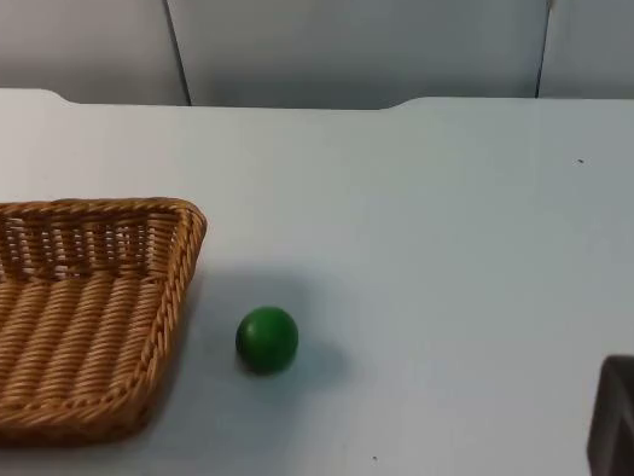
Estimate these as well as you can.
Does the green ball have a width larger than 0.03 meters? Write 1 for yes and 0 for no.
1
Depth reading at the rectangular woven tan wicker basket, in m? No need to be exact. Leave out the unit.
0.58
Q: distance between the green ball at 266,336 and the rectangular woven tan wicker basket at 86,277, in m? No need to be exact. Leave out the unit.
0.17
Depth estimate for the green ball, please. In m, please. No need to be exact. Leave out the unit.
0.50
